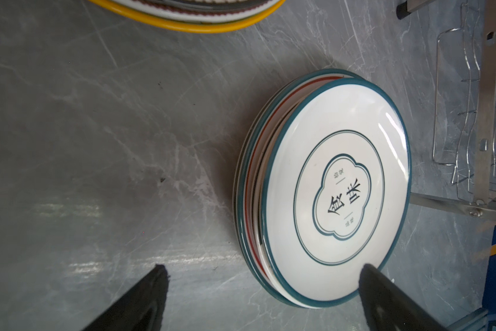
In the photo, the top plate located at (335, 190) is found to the right of the gripper.
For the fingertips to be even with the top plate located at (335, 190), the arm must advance nine centimetres.
